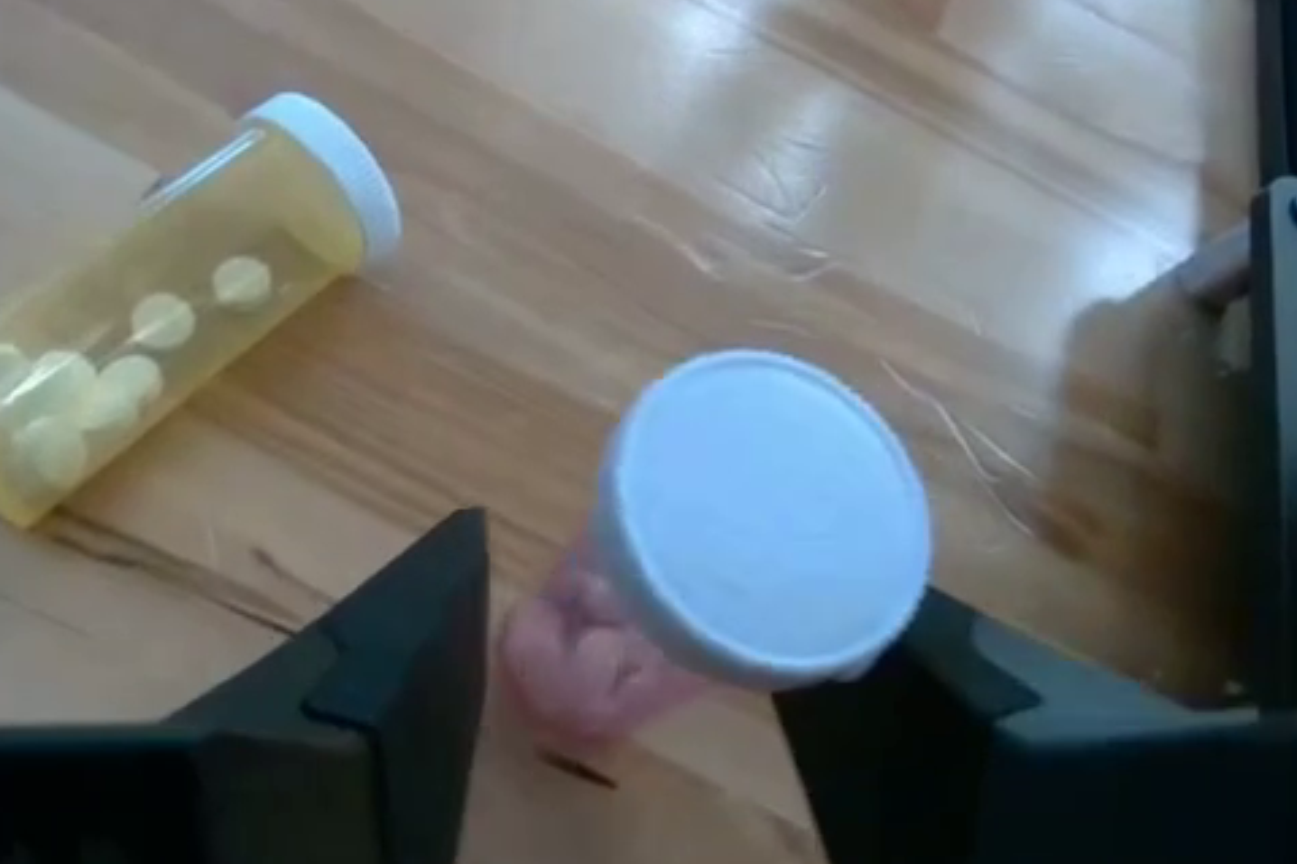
In a per-half count of items, which half's total, right or left, does the yellow bottle seen at (50,388) not add to?
Right.
An instruction says 'move ___ from the yellow bottle seen at (50,388) to reach the white cap seen at (759,529)' in the camera's view. Which word would make it wrong, left or right?
Left.
Zoomed in at the top of this image and scrolling down, which of the yellow bottle seen at (50,388) or the white cap seen at (759,529) comes into view first?
The yellow bottle.
If this photo were flipped upside down, would the white cap seen at (759,529) appear below the yellow bottle seen at (50,388)?
No.
